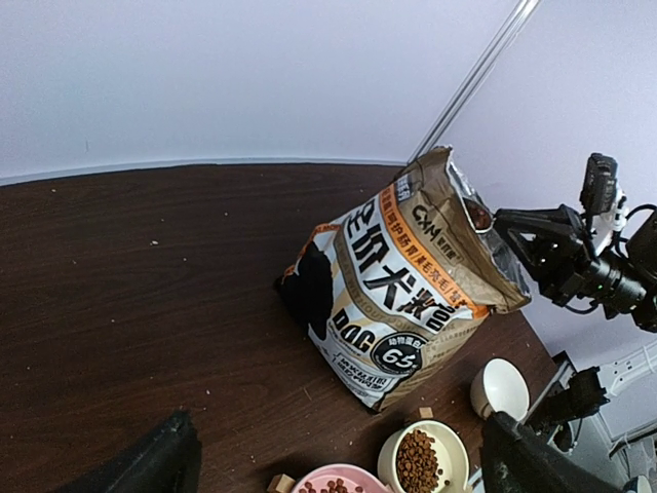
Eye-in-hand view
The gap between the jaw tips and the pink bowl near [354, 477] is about 33 cm.
